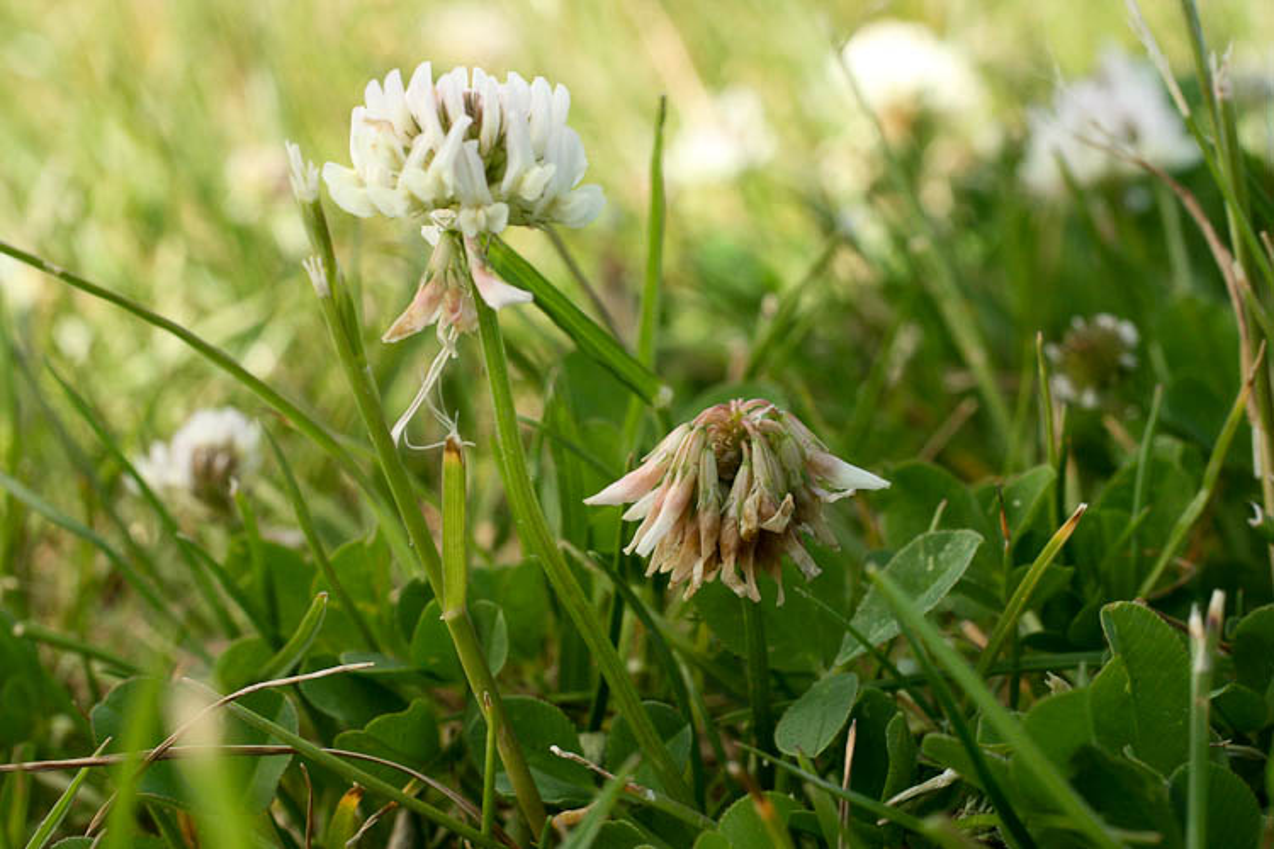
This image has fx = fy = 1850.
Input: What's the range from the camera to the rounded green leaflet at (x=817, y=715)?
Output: About 14.4 centimeters from the camera.
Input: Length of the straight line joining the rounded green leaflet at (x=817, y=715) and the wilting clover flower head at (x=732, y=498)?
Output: My estimate is 2.2 centimeters.
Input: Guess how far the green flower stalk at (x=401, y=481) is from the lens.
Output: Maybe 13.5 centimeters.
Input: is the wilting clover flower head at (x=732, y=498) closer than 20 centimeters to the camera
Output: yes
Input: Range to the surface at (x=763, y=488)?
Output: The surface at (x=763, y=488) sits about 13.1 centimeters away.
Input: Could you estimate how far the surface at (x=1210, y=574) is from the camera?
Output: The surface at (x=1210, y=574) sits about 17.2 centimeters away.
